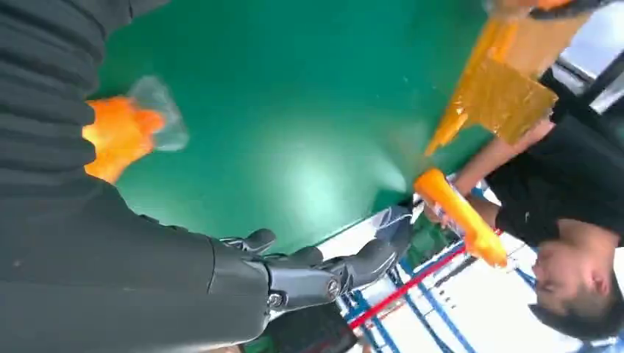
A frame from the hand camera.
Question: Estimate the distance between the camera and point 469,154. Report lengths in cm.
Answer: 80.6 centimeters.

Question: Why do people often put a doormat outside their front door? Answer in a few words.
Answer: To wipe dirt off shoes

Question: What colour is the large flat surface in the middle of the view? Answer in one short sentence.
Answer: The large flat surface is green.

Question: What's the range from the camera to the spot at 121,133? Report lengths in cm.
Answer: 22.7 centimeters.

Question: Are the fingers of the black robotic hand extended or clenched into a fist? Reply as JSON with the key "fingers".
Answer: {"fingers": "extended"}

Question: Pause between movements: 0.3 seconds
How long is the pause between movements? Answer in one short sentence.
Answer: The pause between movements is 0.3 seconds.

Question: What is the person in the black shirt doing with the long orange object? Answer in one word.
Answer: Holding

